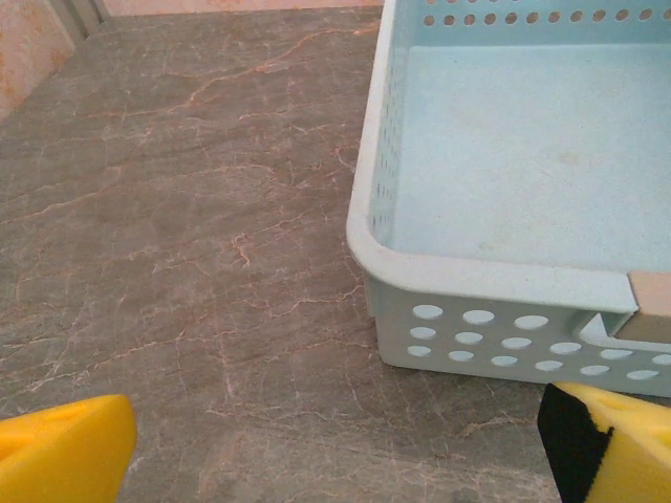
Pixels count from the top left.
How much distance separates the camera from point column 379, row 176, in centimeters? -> Approximately 13.3 centimeters.
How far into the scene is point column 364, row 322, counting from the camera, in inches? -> Approximately 7.2 inches.
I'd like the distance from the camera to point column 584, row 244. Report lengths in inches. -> Approximately 7.7 inches.
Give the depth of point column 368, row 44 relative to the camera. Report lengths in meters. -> Approximately 0.341 meters.
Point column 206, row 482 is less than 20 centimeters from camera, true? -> Yep.
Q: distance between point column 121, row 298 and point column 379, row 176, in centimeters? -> Approximately 14.6 centimeters.
